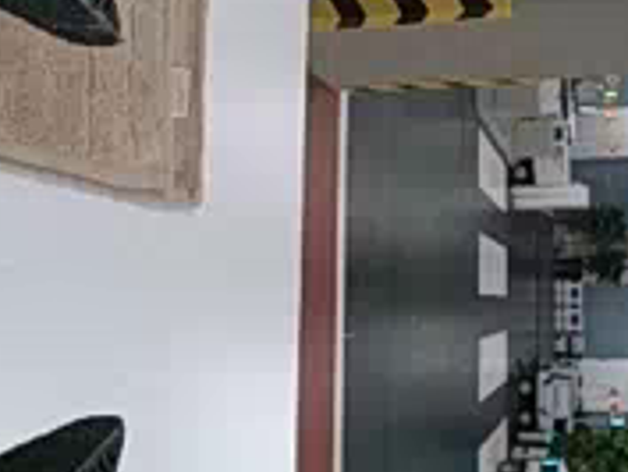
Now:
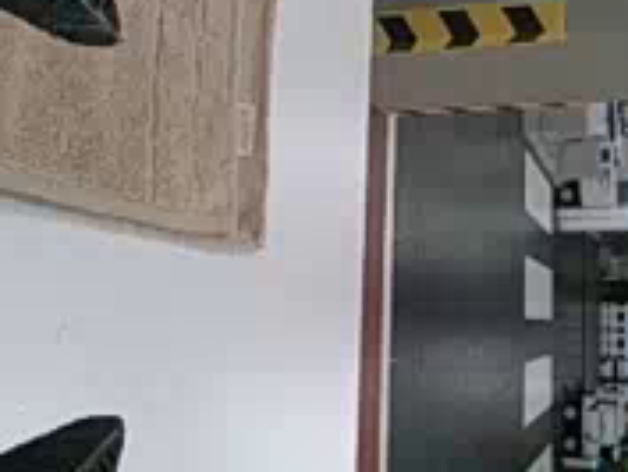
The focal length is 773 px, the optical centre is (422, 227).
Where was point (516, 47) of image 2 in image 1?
[464, 24]
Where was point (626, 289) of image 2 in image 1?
[579, 266]
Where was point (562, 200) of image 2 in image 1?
[516, 178]
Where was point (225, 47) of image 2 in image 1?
[159, 14]
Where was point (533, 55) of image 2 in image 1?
[481, 31]
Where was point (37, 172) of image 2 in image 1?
out of view
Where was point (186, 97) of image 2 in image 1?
[120, 60]
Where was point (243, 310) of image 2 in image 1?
[181, 264]
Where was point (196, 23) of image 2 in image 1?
out of view
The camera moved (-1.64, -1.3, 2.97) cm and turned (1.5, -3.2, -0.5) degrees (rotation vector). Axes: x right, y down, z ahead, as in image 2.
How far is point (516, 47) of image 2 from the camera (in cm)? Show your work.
Same point in image 1: (464, 24)
Lens distortion: small
Corrected for the turn = (464, 24) rotated by (-1.5, 3.2, 0.5) degrees = (509, 45)
Shift in x = 509 − 516 = -7 px, too small to triangulate
Estimated depth ≈ 232.8 cm
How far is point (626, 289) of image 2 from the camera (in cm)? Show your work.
Same point in image 1: (579, 266)
Lens distortion: small
Corrected for the turn = (579, 266) rotated by (-1.5, 3.2, 0.5) degrees = (624, 289)
Shift in x = 624 − 626 = -2 px, too small to triangulate
Estimated depth ≈ 1271.9 cm
